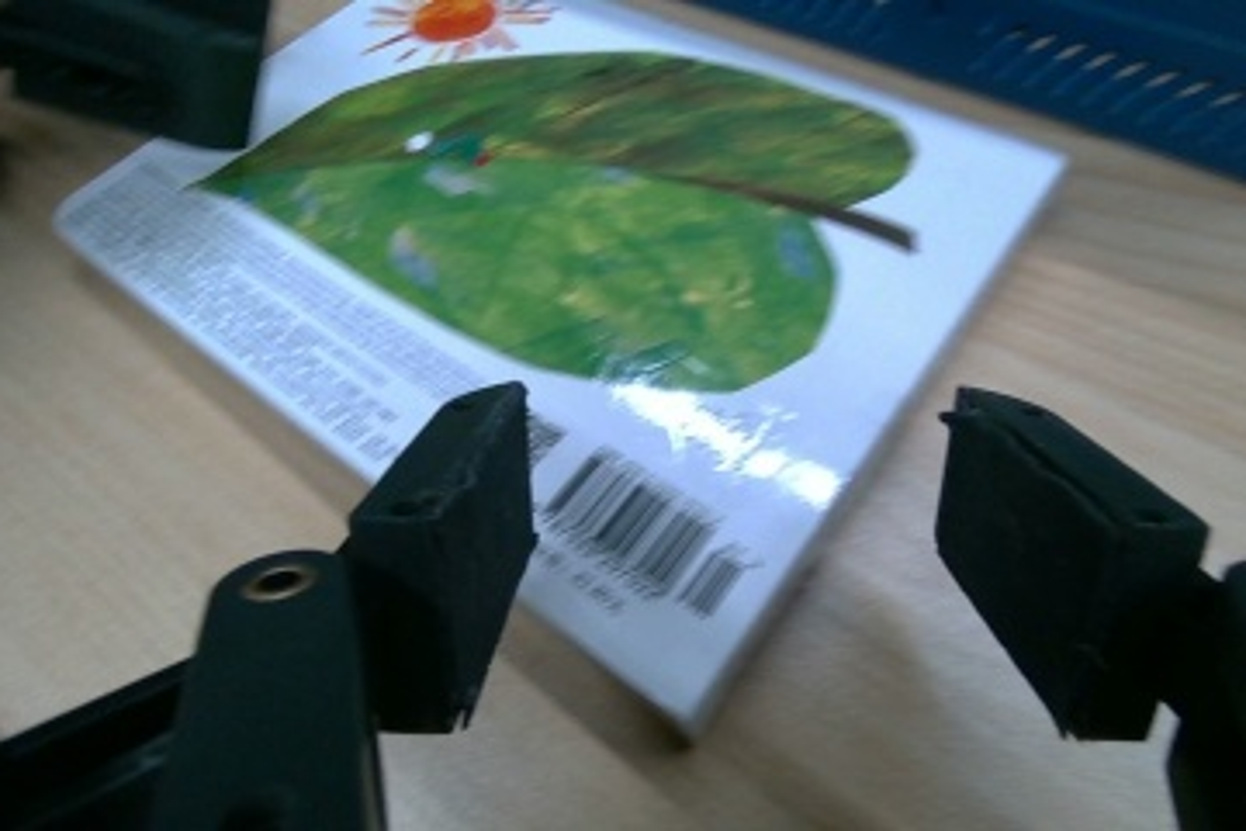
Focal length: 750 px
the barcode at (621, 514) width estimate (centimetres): 1.3
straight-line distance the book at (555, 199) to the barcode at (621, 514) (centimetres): 8.1
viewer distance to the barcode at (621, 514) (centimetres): 10.6
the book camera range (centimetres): 15.7
